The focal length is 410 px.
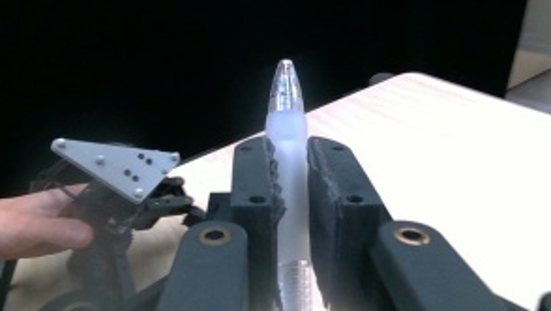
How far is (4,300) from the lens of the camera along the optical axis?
0.382 m

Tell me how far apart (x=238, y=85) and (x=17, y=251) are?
2.603 ft

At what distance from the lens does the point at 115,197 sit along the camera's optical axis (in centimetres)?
32.0

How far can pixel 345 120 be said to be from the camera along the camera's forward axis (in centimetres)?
55.9

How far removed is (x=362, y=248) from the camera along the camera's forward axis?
0.253ft

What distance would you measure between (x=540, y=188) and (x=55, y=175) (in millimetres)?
435

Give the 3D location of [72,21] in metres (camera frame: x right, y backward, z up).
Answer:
(-0.415, -0.799, 0.273)

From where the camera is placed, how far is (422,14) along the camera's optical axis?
126.5cm

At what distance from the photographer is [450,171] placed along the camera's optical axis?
0.434 meters

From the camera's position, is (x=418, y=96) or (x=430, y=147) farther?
(x=418, y=96)

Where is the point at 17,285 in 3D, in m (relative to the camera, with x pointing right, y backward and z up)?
(-0.254, -0.387, -0.128)

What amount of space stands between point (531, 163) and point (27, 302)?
50.8cm

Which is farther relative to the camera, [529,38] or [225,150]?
[529,38]

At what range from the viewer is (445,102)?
55.7 cm

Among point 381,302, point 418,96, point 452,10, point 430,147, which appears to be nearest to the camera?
point 381,302

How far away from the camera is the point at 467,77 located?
136.0cm

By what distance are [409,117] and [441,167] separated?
11.9 centimetres

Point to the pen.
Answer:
[285,120]
